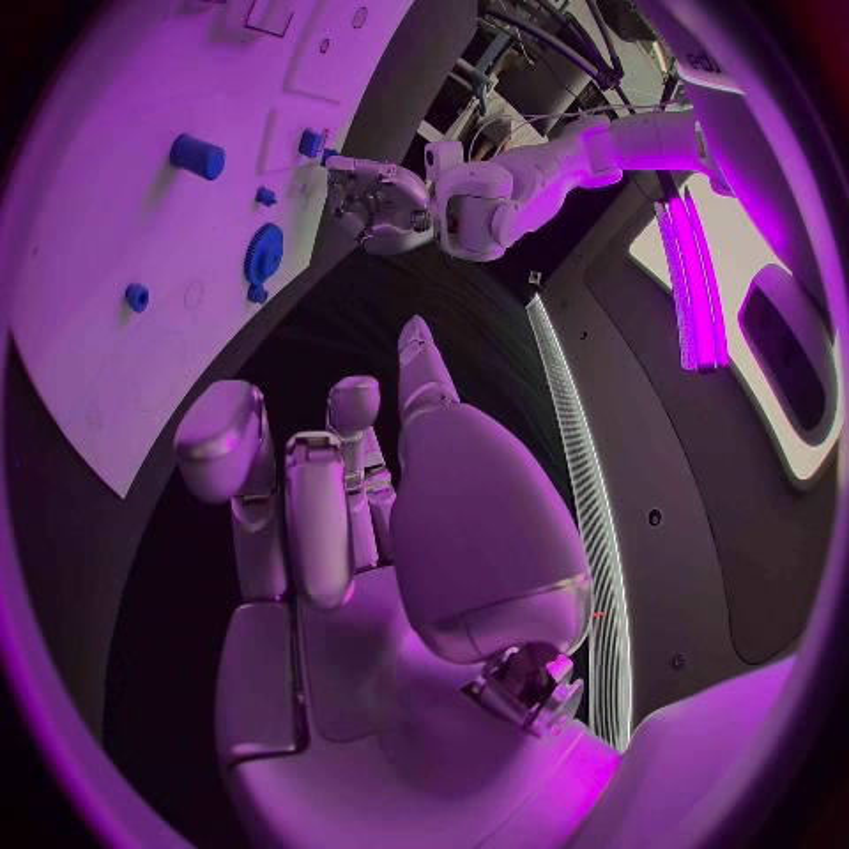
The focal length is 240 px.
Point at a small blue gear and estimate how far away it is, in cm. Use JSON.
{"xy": [264, 257], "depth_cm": 20.7}
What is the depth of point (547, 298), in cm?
244.2
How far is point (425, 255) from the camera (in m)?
1.729
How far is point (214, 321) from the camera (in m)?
0.191
